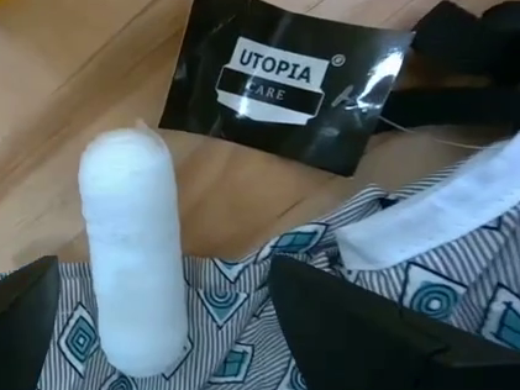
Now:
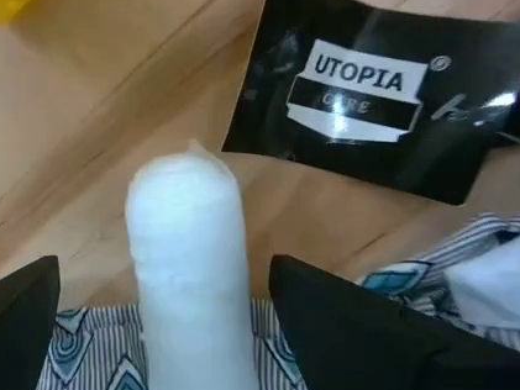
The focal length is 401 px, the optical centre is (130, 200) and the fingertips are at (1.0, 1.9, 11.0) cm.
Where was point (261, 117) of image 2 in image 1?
[193, 100]
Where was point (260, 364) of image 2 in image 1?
[192, 309]
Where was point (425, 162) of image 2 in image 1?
[326, 141]
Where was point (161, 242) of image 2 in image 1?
[107, 202]
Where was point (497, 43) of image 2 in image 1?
[379, 46]
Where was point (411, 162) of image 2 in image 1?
[316, 141]
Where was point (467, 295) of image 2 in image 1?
[346, 247]
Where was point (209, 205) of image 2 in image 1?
[142, 170]
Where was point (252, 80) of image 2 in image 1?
[183, 69]
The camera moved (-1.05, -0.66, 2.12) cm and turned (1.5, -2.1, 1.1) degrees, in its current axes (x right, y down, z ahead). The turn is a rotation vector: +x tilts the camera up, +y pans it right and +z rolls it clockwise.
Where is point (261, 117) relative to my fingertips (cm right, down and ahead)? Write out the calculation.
In image 1: (193, 100)
Lens distortion: small
With the camera's turn undone = (193, 100) rotated by (-1.5, 2.1, -1.1) degrees = (206, 109)
Shift in x = 206 − 261 = -55 px
Pixels from centre = 206 − 130 = 76 px
Depth = (focal length × move right − pixels from centre × move ahead) / shift = (401 × (-1.05) − 76 × 2.12) / (-55) = (-421.05 − 161.12) / (-55) = -582.17 / (-55) = 10.6 cm
Right of the camera = (x − centre x) × depth / focal length = (261 − 130) × 10.6 / 401 = 3.5 cm
Down from the camera = (y − centre y) × depth / focal length = (117 − 200) × 10.6 / 401 = -2.2 cm
From the fingertips = (right, down, depth) − fingertips = (3.5, -2.2, 10.6) − (1.0, 1.9, 11.0) = (2.5, -4.1, -0.4) cm
Between the fingers? no
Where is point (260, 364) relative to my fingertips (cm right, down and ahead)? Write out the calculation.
In image 1: (192, 309)
Lens distortion: small
With the camera's turn undone = (192, 309) rotated by (-1.5, 2.1, -1.1) degrees = (210, 320)
Shift in x = 210 − 260 = -50 px
Pixels from centre = 210 − 130 = 80 px
Depth = (focal length × move right − pixels from centre × move ahead) / shift = (401 × (-1.05) − 80 × 2.12) / (-50) = (-421.05 − 169.6) / (-50) = -590.65 / (-50) = 11.8 cm
Right of the camera = (x − centre x) × depth / focal length = (260 − 130) × 11.8 / 401 = 3.8 cm
Down from the camera = (y − centre y) × depth / focal length = (364 − 200) × 11.8 / 401 = 4.8 cm
From the fingertips = (right, down, depth) − fingertips = (3.8, 4.8, 11.8) − (1.0, 1.9, 11.0) = (2.8, 2.9, 0.8) cm
Between the fingers? no
